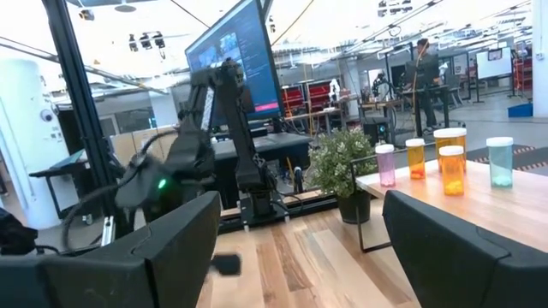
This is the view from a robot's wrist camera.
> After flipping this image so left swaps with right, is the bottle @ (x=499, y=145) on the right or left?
Left.
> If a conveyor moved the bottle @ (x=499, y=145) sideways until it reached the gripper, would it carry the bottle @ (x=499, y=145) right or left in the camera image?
Left.
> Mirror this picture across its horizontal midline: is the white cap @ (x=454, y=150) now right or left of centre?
Right.
